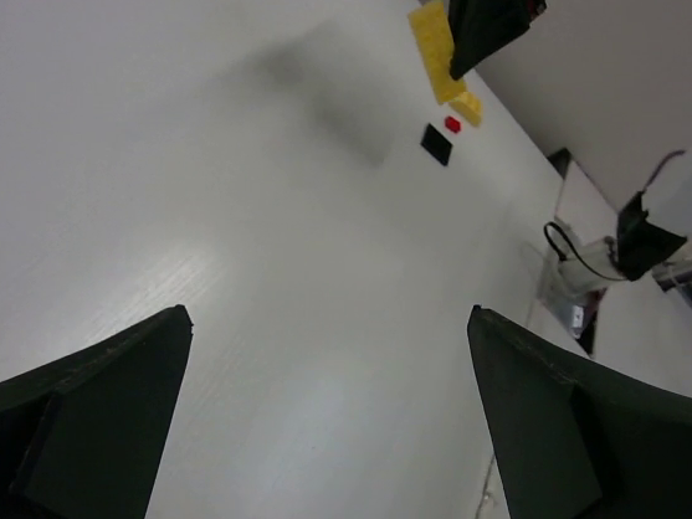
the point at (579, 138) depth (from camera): 895 mm.
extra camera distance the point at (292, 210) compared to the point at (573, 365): 360 mm.
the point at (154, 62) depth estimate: 427 mm.
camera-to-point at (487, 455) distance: 484 mm.
